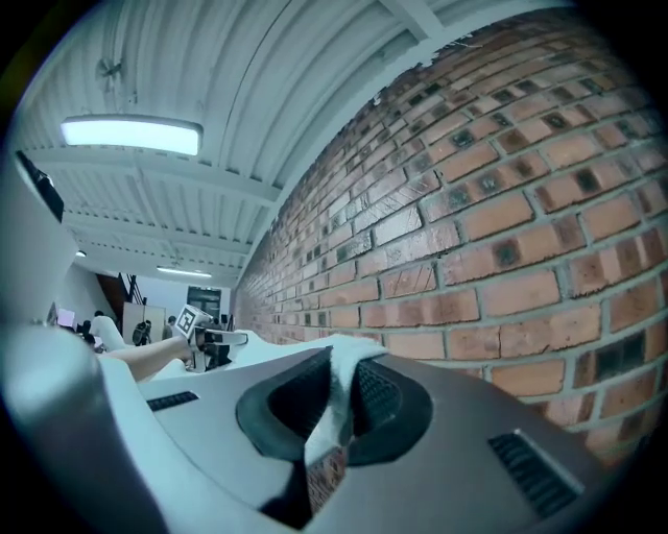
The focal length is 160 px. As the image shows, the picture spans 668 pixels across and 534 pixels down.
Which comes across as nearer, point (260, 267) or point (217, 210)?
point (260, 267)

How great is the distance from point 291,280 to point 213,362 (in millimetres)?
489

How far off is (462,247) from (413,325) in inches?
6.32

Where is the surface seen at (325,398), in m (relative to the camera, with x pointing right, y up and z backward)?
(-0.008, -0.086, -0.088)

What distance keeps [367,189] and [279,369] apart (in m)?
0.45

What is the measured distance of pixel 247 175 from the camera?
1.26m

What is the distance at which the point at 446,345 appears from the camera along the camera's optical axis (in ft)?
0.69

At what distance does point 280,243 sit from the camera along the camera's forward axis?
3.207 ft

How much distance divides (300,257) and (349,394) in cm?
64.5

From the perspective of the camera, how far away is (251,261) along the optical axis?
6.570ft

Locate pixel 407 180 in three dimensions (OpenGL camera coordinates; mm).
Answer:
(158, 203, -309)

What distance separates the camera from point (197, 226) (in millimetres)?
1886

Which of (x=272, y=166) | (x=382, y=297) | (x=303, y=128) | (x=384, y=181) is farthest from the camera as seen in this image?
(x=272, y=166)

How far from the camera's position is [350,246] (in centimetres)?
43.3

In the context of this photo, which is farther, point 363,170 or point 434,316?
point 363,170

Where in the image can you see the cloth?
(336, 417)

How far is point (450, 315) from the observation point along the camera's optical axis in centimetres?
21.6

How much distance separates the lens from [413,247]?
0.29 metres
